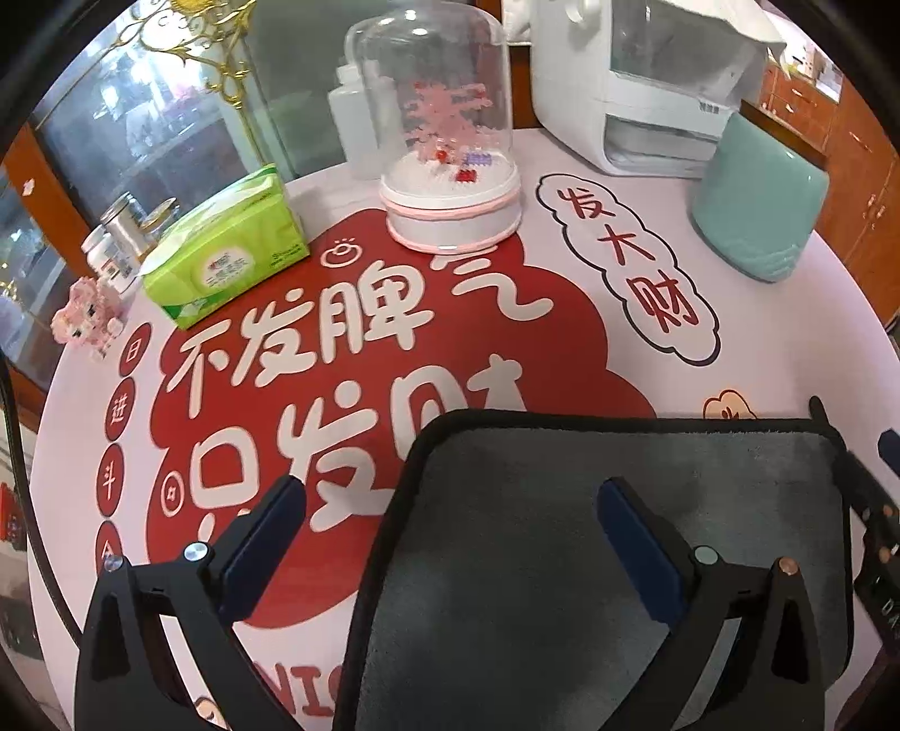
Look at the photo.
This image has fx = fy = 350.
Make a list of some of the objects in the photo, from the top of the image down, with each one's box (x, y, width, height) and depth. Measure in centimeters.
1. white plastic bottle: [328, 64, 53, 116], 24.3 cm
2. green tissue pack: [140, 165, 169, 165], 20.6 cm

